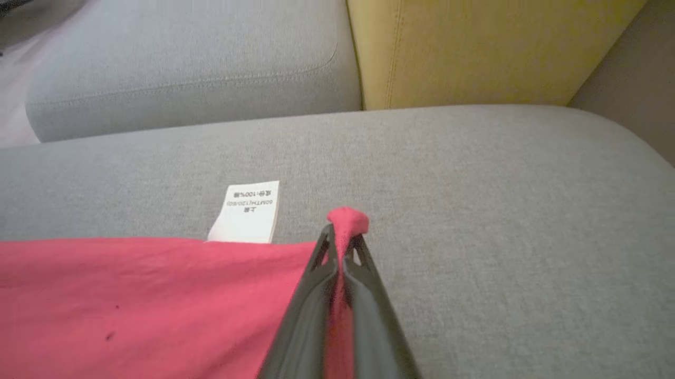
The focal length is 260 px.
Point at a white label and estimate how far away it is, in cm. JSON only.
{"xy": [244, 224], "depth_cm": 18.5}
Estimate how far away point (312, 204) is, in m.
0.195
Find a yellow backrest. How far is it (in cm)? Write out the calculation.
Location: (451, 51)
Edge pixels: (357, 54), (604, 54)
Size in pixels = 604 - 357 = 247 px
Actual size: about 31.6 cm
Distance from the camera = focal length * actual size / size in pixels = 260 * 31.6 / 247 = 33.3 cm
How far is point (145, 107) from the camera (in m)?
0.370
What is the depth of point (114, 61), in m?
0.369
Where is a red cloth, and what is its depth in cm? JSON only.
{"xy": [125, 307], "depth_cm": 14.3}
